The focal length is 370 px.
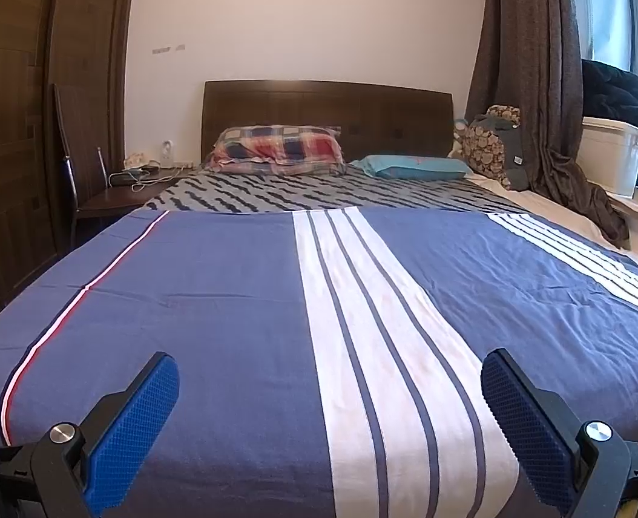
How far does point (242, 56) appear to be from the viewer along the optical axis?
1.921 m

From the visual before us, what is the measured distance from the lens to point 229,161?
5.577ft

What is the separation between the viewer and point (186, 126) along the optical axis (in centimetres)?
203.6

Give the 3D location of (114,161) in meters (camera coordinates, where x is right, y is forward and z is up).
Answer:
(-1.259, 1.984, 0.588)

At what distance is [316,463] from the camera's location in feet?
1.019

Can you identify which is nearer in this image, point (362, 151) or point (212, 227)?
point (212, 227)

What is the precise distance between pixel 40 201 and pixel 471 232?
170.4 cm

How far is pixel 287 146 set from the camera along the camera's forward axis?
5.631ft

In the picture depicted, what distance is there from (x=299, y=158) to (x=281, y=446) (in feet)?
5.056

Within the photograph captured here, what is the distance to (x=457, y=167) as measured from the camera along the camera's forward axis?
180.9 centimetres

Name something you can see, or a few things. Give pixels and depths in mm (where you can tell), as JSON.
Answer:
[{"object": "curtain", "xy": [531, 60], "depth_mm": 1429}, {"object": "dark wood wardrobe", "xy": [23, 101]}, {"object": "white box", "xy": [609, 156], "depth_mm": 1191}, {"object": "chair", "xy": [89, 180], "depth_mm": 1575}]

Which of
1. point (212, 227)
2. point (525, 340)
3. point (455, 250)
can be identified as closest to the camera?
point (525, 340)

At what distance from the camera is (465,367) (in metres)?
0.411

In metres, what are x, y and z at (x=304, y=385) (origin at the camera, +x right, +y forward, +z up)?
(-0.017, 0.397, -0.140)

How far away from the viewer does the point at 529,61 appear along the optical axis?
1444 mm

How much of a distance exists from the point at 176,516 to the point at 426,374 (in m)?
0.319

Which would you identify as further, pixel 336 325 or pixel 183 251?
pixel 183 251

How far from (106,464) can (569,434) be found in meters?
0.106
